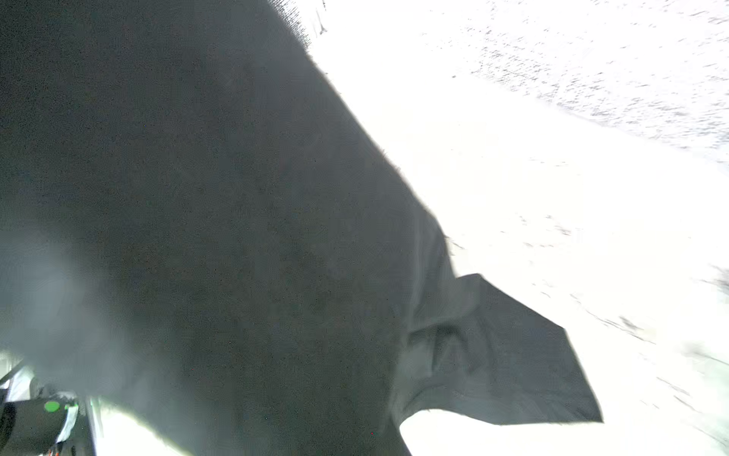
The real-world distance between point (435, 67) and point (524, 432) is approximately 48.9 centimeters.
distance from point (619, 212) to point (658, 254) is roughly 5.0 centimeters
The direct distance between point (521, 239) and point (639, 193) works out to 13.5 centimeters.
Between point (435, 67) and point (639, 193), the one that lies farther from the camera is point (435, 67).
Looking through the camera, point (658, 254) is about 25.8 centimeters away.
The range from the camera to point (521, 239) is 29.7 centimeters.
